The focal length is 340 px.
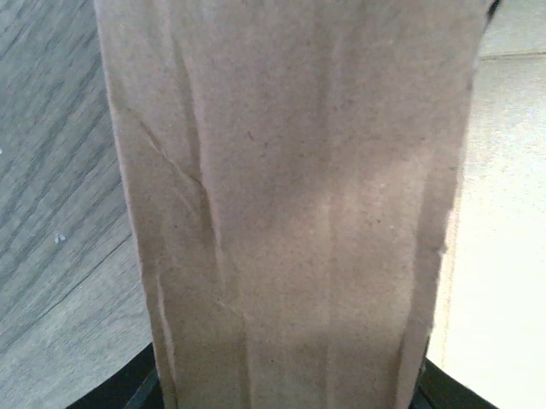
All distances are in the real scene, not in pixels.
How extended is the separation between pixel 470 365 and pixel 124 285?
0.163m

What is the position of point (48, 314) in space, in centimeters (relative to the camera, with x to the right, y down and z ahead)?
(-11.8, 5.6, 17.1)

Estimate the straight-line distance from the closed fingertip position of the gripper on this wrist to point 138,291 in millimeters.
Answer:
93

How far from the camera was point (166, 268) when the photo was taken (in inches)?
2.15

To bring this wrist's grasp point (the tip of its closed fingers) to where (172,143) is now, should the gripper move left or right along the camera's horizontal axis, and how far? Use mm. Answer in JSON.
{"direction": "left", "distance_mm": 16}

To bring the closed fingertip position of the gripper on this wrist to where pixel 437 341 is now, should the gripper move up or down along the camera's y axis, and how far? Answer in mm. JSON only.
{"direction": "down", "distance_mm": 24}

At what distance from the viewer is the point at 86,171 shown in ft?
0.484

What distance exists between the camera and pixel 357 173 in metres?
0.047

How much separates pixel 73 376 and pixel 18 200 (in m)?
0.098

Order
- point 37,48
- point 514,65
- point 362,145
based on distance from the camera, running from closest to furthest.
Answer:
1. point 362,145
2. point 514,65
3. point 37,48

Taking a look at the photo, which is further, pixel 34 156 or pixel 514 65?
pixel 34 156

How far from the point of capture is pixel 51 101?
14.2 cm

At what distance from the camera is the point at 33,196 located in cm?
15.5

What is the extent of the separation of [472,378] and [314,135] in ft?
0.511

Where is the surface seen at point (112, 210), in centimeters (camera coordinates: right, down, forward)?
(-7.4, 0.2, 15.1)

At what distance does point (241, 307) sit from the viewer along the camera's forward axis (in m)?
0.056

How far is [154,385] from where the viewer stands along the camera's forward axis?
0.192ft

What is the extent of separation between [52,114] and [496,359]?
22.0 cm

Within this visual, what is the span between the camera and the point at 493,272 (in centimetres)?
13.4

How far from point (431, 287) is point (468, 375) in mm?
133

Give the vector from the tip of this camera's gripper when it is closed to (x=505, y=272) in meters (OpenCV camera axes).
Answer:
(0.092, -0.009, 0.038)

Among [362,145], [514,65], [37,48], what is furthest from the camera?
[37,48]

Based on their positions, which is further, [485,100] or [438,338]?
[438,338]

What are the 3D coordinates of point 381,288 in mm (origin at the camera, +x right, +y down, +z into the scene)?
(16, 12, 51)

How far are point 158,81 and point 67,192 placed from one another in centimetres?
13.1

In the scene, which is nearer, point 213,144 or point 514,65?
point 213,144

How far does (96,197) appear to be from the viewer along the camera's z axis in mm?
150
